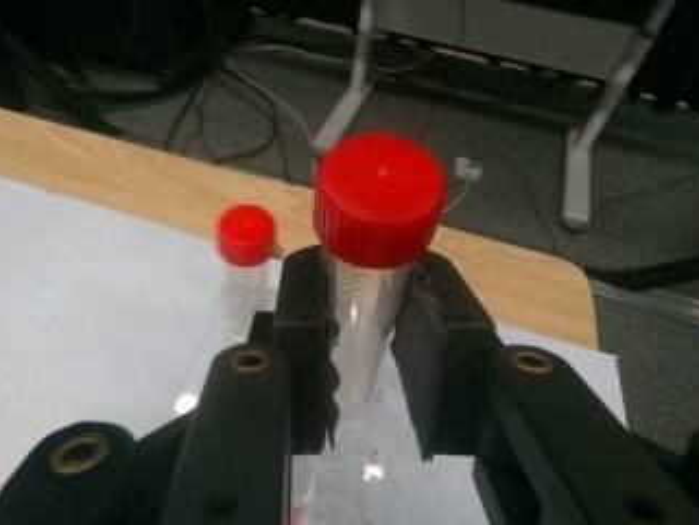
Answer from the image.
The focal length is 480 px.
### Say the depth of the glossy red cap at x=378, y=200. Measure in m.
0.060

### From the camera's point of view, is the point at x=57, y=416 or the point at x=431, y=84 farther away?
point at x=431, y=84

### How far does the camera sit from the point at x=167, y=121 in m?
1.466

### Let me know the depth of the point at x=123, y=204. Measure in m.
0.365

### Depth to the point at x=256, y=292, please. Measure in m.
0.180

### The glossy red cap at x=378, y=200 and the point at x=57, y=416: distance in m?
0.247

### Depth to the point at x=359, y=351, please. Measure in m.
0.094

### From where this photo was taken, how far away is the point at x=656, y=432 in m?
1.008

